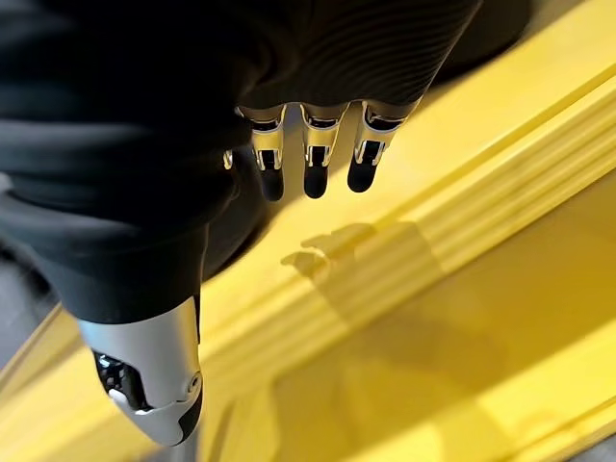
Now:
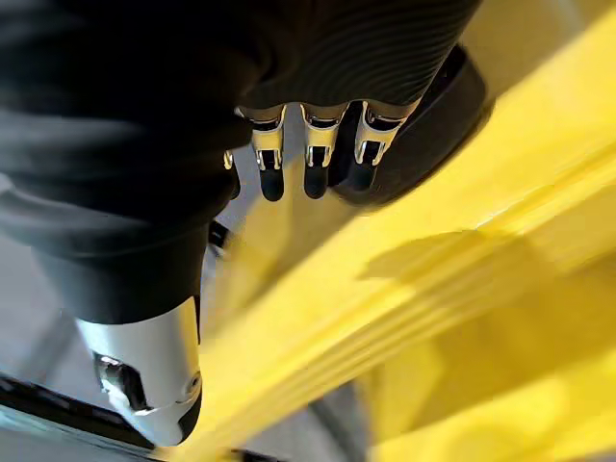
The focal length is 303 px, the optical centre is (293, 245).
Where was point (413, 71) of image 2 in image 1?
on the gripper
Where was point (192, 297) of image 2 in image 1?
on the gripper
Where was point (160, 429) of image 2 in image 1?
on the gripper
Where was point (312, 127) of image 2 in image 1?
on the gripper
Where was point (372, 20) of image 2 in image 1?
on the gripper
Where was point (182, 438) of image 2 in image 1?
on the gripper
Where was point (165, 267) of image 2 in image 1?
on the gripper
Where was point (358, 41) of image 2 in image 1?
on the gripper
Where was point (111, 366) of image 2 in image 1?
on the gripper
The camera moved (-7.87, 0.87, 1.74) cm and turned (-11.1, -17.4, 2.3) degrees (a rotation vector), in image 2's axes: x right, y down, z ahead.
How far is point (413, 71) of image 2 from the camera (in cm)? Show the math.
Same point in image 1: it moves with the camera, so can't triangulate
Depth by eye ≈ 8.0 cm
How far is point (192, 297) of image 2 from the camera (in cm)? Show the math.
Same point in image 1: it moves with the camera, so can't triangulate
Depth by eye ≈ 7.5 cm
